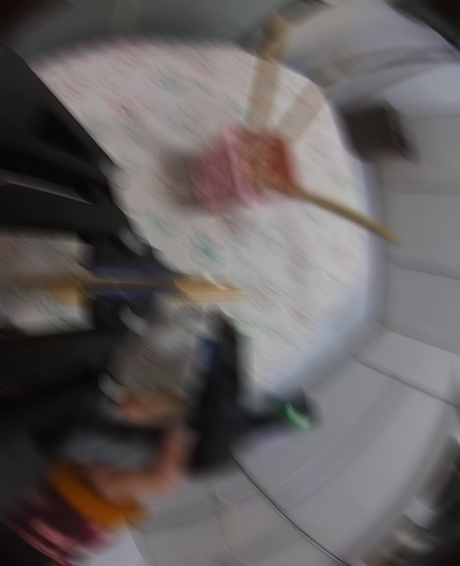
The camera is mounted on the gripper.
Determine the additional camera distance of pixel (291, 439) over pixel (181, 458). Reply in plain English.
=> The extra depth of pixel (291, 439) over pixel (181, 458) is 50.3 cm.
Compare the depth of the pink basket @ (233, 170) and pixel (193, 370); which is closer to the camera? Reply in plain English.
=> Between pixel (193, 370) and the pink basket @ (233, 170), the nearer to the camera turns out to be the pink basket @ (233, 170).
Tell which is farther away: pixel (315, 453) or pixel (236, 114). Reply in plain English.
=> Of pixel (315, 453) and pixel (236, 114), the one sitting further away is pixel (315, 453).
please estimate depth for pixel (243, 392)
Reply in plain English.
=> The z-distance from the camera to pixel (243, 392) is 15.1 cm.
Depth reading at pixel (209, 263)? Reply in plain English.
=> From the lens, pixel (209, 263) is about 28.5 cm away.
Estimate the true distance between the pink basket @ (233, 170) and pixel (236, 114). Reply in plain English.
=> The distance separating the pink basket @ (233, 170) and pixel (236, 114) is roughly 16.8 cm.
